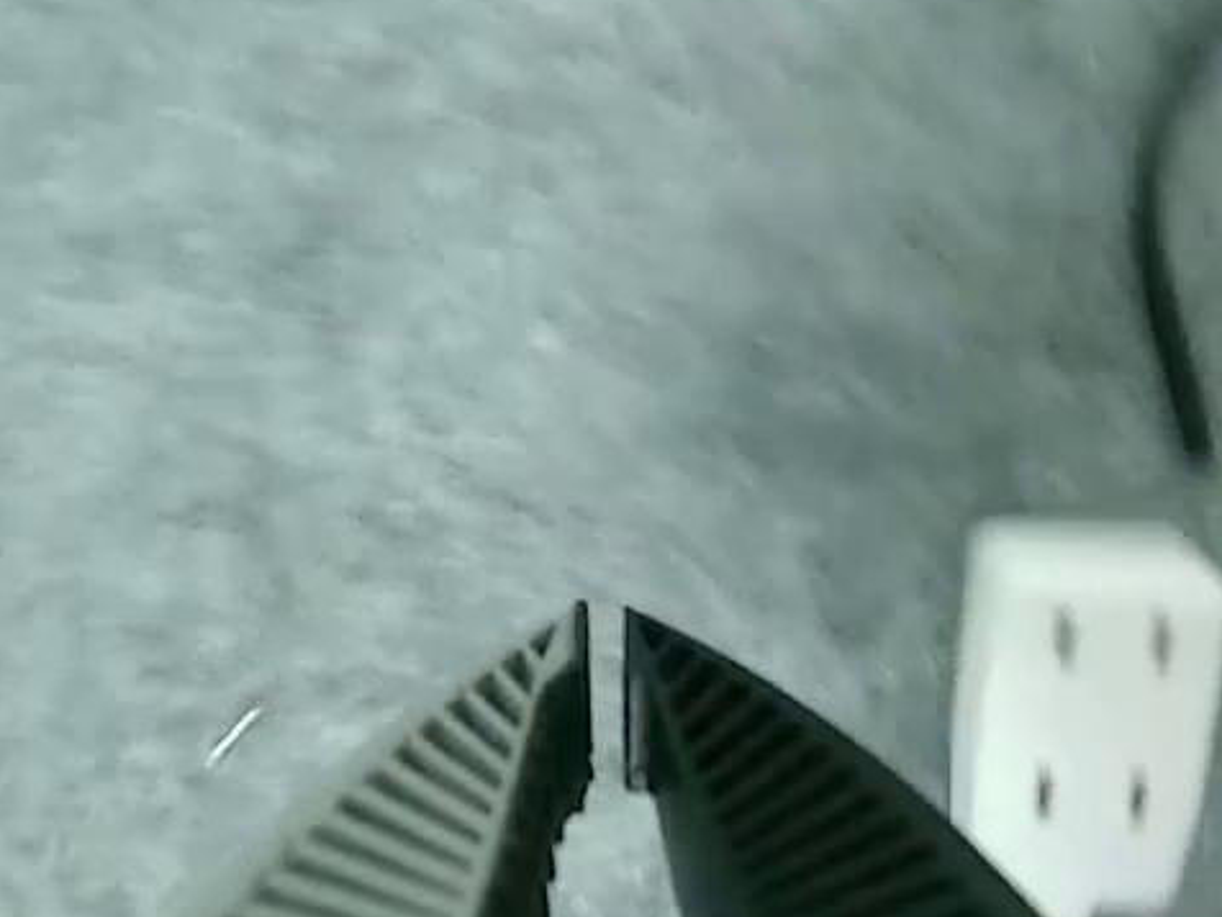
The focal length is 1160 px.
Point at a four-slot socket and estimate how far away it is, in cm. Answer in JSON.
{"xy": [1094, 699], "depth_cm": 15.0}
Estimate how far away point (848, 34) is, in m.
0.165
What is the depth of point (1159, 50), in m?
0.166
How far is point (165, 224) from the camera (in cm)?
16.4
